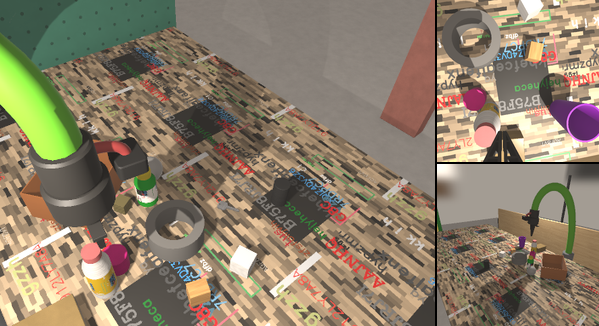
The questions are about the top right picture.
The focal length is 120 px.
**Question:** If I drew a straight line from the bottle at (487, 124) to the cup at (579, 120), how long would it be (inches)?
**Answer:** approximately 8.0 in

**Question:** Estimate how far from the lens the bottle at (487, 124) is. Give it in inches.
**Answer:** approximately 6.5 in

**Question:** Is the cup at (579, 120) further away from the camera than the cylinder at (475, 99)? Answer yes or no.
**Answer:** yes

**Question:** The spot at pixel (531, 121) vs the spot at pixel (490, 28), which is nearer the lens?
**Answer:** the spot at pixel (490, 28)

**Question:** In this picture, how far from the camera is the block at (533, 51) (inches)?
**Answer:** approximately 10.2 in

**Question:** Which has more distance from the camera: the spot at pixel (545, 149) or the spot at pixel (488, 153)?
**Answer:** the spot at pixel (545, 149)

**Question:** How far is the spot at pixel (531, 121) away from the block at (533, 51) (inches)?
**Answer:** approximately 6.5 in

